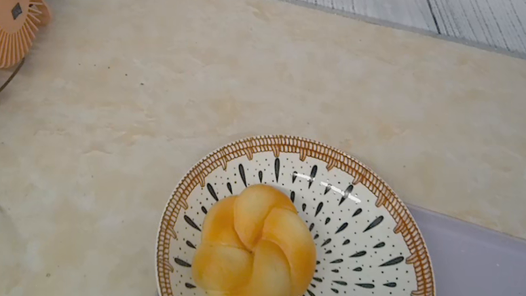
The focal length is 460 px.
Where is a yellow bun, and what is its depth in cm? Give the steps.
Location: (256, 255)
Endpoints: (204, 289), (304, 223)
Size in pixels = √((304 − 204)² + (289 − 223)²) = 120 px
Real size ≈ 8.3 cm
Distance = focal length × real size / size in pixels = 460 × 8.3 / 120 = 31.8 cm
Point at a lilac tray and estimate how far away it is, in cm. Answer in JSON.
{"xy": [500, 278], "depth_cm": 36.5}
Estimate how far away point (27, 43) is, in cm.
48.5
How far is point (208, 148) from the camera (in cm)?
43.0
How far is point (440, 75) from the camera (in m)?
0.52
